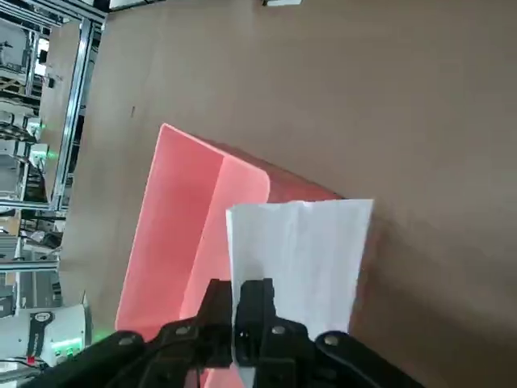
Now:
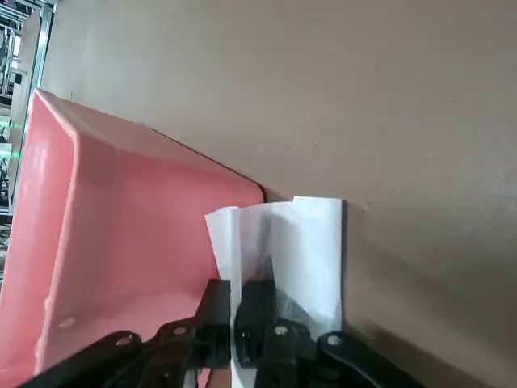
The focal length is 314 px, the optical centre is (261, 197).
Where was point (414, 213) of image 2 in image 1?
[433, 212]
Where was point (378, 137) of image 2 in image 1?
[413, 171]
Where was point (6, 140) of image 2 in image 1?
[37, 140]
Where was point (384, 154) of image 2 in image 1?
[416, 180]
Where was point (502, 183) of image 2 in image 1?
[475, 198]
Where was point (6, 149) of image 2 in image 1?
[41, 149]
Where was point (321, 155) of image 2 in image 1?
[378, 178]
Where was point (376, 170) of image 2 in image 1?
[412, 188]
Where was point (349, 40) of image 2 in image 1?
[396, 113]
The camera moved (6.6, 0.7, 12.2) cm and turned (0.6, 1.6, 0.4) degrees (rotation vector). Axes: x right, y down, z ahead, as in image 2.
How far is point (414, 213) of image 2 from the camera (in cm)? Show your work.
Same point in image 1: (433, 212)
Lens distortion: small
Without the rotation = (433, 212) rotated by (-0.6, -1.6, -0.4) degrees = (422, 214)
Shift in x = 422 − 414 = 8 px, too small to triangulate
Depth by eye ≈ 12.3 cm
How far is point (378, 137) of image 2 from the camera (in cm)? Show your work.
Same point in image 1: (413, 171)
Lens distortion: small
Without the rotation = (413, 171) rotated by (-0.6, -1.6, -0.4) degrees = (402, 174)
Shift in y = 174 − 137 = 37 px
Pixels from centre = 174 − 197 = -23 px
Depth = (focal length × move down − pixels from centre × move ahead) / shift = (314 × 0.7 − (-23) × 12.2) / 37 = (219.8 − (-280.6)) / 37 = 500.4 / 37 = 13.5 cm
